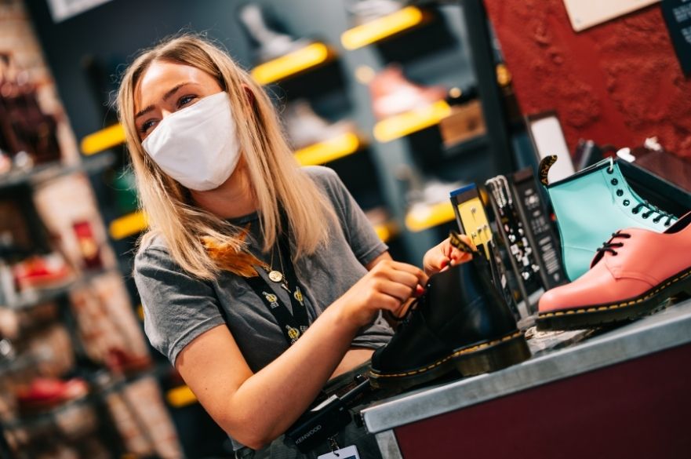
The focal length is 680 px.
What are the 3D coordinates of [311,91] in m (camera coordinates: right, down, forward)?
(-0.24, -0.97, 4.79)

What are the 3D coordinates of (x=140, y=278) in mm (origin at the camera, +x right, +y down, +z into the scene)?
(-426, 101, 1417)

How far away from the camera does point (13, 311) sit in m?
4.54

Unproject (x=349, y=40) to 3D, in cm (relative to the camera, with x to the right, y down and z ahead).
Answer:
(3, -125, 451)

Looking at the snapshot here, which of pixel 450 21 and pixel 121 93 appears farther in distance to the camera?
pixel 450 21

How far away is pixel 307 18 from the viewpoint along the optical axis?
183 inches

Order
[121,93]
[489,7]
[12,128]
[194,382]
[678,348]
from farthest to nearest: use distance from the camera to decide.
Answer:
[12,128] → [489,7] → [121,93] → [194,382] → [678,348]

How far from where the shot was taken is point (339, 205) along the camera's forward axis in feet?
5.73

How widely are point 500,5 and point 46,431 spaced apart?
4.04 metres

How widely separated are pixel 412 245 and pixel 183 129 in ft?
10.3

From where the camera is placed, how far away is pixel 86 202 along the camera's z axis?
16.7 feet

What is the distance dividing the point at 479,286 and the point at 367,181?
3725 millimetres

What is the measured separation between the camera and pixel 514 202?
1617 millimetres

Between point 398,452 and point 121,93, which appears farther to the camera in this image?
point 121,93

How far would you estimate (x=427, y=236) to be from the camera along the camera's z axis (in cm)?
452

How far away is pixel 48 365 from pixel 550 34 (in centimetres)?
404

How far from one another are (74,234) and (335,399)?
4124 mm

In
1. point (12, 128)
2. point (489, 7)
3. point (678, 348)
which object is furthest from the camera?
point (12, 128)

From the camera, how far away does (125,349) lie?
4992mm

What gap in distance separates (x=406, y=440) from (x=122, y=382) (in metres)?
4.00

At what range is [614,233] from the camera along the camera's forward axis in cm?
121

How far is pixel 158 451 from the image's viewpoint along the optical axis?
4.95 meters

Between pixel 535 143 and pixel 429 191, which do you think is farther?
pixel 429 191
